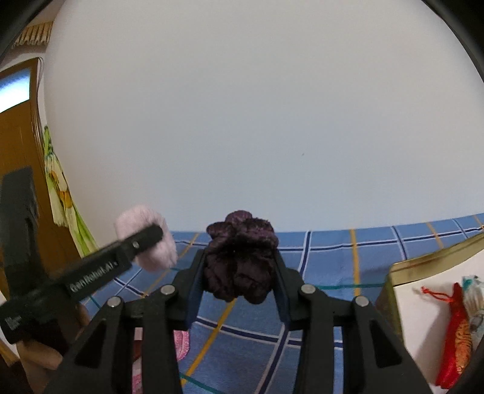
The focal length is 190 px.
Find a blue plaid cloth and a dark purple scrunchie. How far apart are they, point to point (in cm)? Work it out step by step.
Blue plaid cloth: pixel (253, 355), depth ≈ 13.2 cm
Dark purple scrunchie: pixel (239, 260), depth ≈ 9.8 cm
Difference across the image ≈ 11.1 cm
Depth difference = 13.2 − 9.8 = 3.4 cm
Total distance = √(difference across the image² + depth difference²) = √(11.1² + 3.4²) = 11.6 cm
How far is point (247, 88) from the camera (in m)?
0.222
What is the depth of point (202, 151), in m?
0.301
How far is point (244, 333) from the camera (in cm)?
15.7
